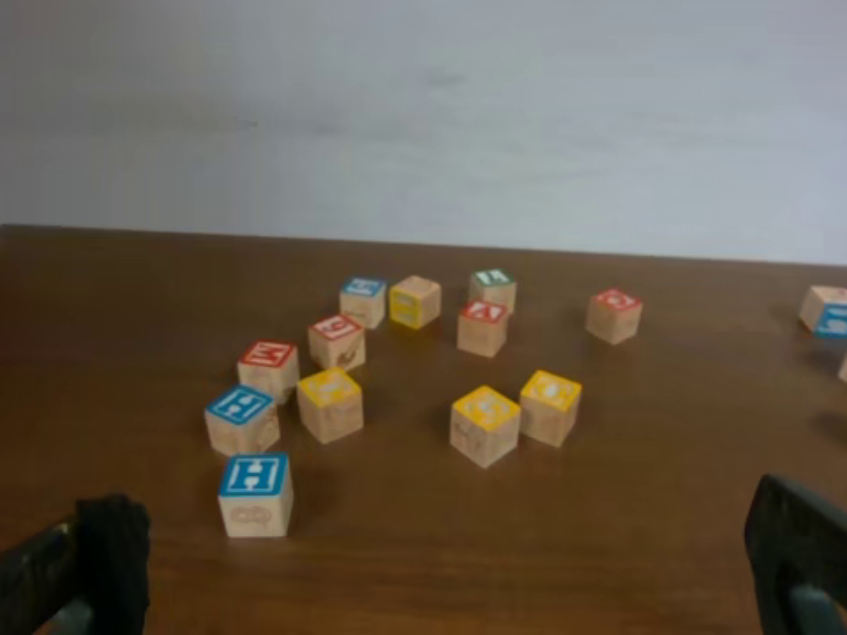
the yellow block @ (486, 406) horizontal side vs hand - Right.
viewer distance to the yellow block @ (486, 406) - 344 millimetres.
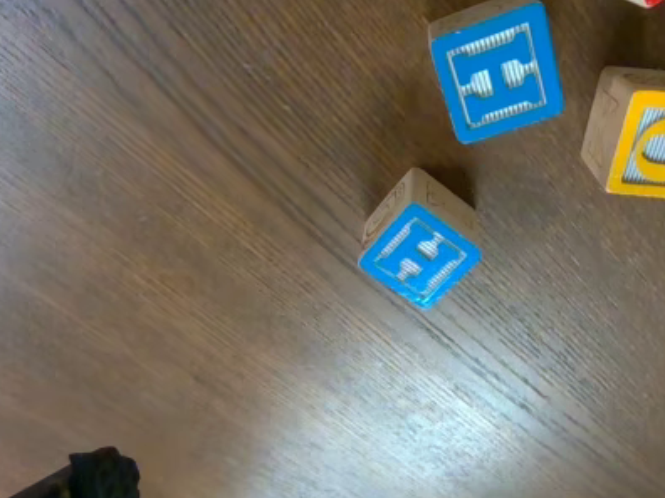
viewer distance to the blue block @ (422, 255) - 175 millimetres.
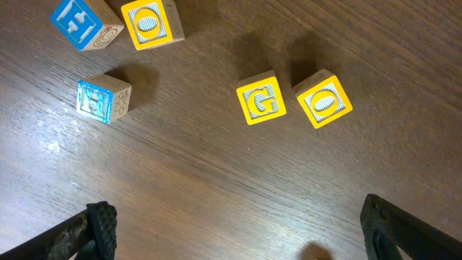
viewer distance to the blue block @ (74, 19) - 166 millimetres.
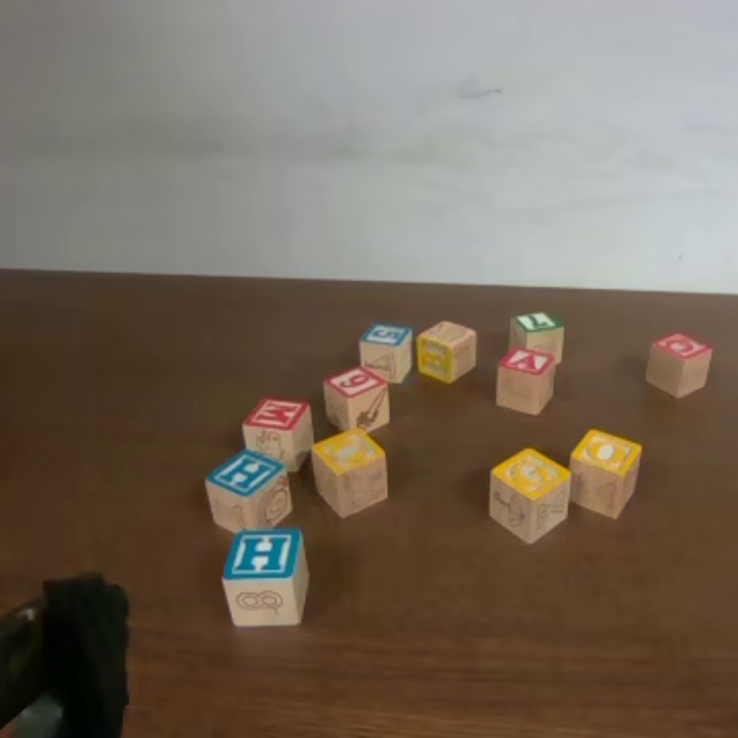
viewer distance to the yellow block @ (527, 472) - 343 millimetres.
